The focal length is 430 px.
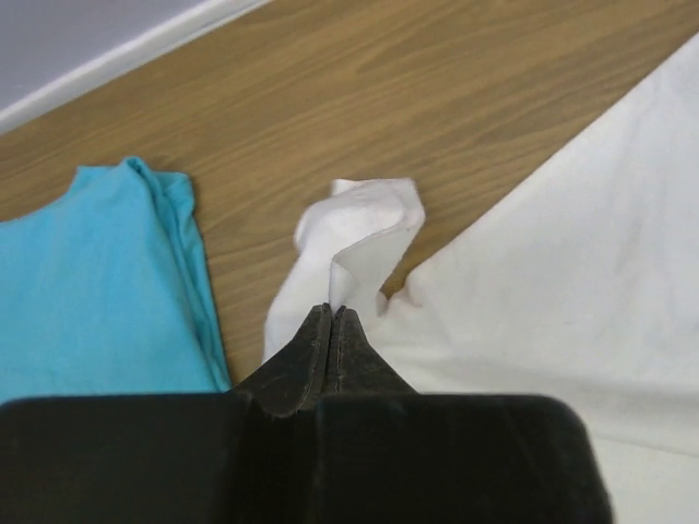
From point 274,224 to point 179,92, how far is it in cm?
12.0

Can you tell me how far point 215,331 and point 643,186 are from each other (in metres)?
0.271

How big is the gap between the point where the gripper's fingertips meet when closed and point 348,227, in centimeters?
7.2

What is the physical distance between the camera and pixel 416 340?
0.834 feet

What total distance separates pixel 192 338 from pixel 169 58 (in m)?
0.200

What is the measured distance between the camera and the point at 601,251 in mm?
236

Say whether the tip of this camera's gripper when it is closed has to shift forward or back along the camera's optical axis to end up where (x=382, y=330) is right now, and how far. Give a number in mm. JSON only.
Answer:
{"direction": "forward", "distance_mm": 102}

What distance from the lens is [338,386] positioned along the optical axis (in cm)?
8.0

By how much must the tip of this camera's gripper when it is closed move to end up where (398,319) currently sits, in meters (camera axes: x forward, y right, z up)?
(0.105, 0.033, -0.014)

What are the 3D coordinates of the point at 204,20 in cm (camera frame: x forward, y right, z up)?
(29.8, -10.4, 17.5)

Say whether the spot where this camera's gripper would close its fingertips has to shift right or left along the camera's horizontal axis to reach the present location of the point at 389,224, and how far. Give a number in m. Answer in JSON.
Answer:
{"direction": "right", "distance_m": 0.023}

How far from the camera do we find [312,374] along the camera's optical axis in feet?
0.285

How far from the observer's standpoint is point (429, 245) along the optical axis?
0.260 m

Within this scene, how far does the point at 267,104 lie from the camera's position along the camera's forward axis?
0.936ft

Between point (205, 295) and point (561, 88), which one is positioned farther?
point (205, 295)

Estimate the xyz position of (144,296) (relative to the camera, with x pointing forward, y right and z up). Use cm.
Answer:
(27.5, -13.5, -1.8)

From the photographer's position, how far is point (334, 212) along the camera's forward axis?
218mm

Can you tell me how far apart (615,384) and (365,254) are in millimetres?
162

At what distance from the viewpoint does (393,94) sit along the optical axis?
266 millimetres

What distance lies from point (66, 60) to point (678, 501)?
19.14 inches

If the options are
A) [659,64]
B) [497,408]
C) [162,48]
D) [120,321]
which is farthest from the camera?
[162,48]

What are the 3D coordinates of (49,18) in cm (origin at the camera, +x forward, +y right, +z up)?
(27.7, -19.8, 16.4)

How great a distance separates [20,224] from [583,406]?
1.313 ft

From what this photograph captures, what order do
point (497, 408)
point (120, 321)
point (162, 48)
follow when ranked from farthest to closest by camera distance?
point (162, 48) > point (120, 321) > point (497, 408)

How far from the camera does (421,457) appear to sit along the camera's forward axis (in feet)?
0.101

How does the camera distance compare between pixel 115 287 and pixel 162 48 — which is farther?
pixel 162 48

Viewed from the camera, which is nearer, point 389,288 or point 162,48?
point 389,288
